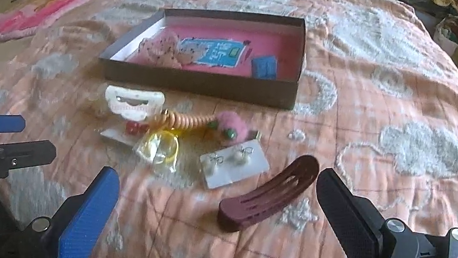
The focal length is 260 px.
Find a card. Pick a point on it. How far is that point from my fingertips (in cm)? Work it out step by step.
Where the fingertips would meet: pixel (220, 171), depth: about 12.9 cm
Card: pixel (235, 166), depth: about 25.3 cm
Ahead = object depth - fingertip depth = 25.3 - 12.9 = 12.4 cm
Right of the fingertips: about 1.6 cm
Down from the fingertips: about 2.9 cm
Total distance = sqrt(ahead^2 + right^2 + down^2) = sqrt(12.4^2 + 1.6^2 + 2.9^2) = 12.8 cm
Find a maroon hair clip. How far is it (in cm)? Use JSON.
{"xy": [268, 193], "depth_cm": 22.9}
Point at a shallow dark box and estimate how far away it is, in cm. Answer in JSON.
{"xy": [203, 81], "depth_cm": 33.1}
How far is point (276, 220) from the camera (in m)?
0.213
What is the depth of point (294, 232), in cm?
20.2
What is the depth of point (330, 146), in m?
0.268
